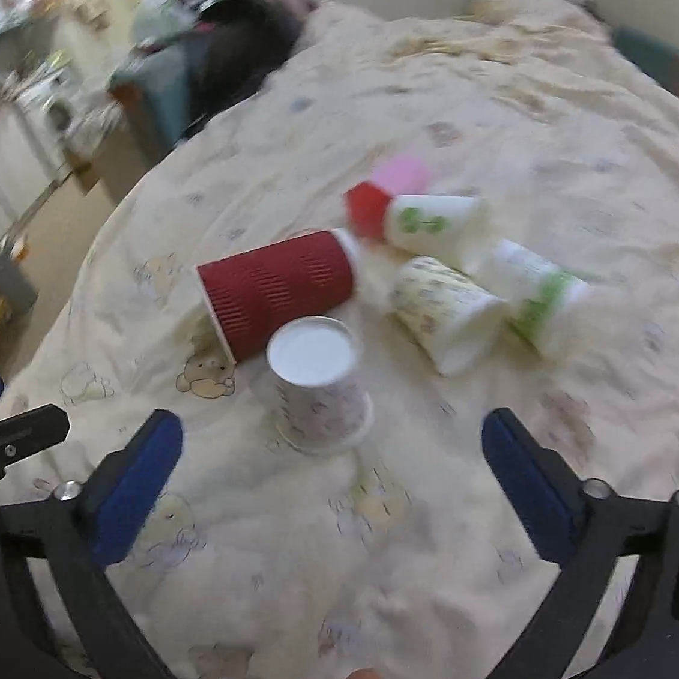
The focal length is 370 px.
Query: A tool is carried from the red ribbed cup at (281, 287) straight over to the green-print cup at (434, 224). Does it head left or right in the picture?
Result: right
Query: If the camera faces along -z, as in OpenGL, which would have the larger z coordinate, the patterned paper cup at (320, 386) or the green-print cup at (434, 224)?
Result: the patterned paper cup
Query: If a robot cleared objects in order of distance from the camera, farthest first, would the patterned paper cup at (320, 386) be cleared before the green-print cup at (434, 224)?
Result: no
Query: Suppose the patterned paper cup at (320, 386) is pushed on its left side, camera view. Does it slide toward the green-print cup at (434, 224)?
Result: yes
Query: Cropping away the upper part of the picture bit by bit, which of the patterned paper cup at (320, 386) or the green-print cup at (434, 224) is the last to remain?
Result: the patterned paper cup
